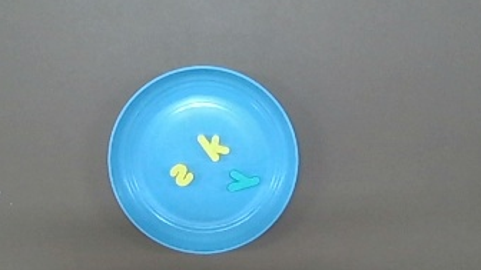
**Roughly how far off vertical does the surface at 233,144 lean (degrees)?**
89 deg

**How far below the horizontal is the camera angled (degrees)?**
85 deg

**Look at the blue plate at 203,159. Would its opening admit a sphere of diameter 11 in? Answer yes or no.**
no

